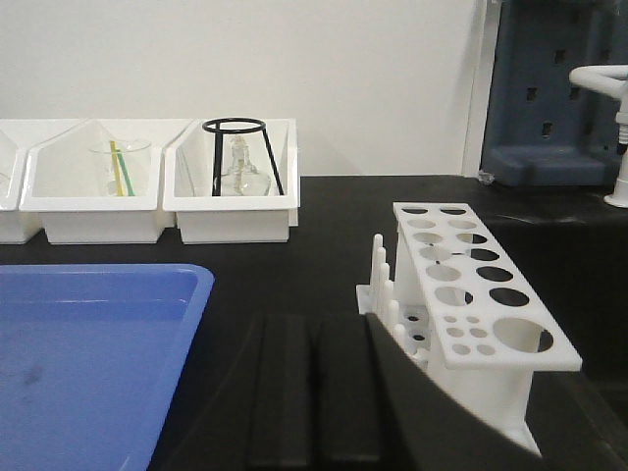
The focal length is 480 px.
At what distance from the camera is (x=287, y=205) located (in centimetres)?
55.5

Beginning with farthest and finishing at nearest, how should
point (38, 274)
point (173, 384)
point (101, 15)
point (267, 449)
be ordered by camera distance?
point (101, 15)
point (38, 274)
point (173, 384)
point (267, 449)

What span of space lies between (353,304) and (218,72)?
48.4 centimetres

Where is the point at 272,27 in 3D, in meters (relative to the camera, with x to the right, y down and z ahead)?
(-0.067, -0.302, 0.756)

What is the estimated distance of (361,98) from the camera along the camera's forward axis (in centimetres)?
79.9

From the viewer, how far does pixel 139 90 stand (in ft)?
2.585

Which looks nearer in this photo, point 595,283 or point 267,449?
point 267,449

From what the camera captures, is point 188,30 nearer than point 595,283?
No

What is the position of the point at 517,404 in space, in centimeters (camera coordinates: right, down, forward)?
(12.9, 11.6, 31.4)

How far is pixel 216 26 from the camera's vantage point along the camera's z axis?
2.471ft

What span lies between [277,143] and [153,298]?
0.354 m

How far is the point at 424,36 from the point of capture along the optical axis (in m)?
0.765

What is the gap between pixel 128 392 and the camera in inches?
14.22

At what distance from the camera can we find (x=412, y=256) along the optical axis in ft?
1.171

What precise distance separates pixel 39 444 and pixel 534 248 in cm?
60.3

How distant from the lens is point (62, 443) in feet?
1.048

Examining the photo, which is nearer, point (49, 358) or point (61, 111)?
point (49, 358)

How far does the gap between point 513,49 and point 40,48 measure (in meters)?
0.730

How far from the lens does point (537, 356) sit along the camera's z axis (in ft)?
0.851

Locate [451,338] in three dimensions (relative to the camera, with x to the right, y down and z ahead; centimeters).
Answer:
(7.6, 6.4, 27.2)

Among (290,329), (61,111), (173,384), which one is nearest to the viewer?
(290,329)

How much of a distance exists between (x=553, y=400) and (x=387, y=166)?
54.1 cm

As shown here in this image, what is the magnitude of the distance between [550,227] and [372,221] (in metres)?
0.240
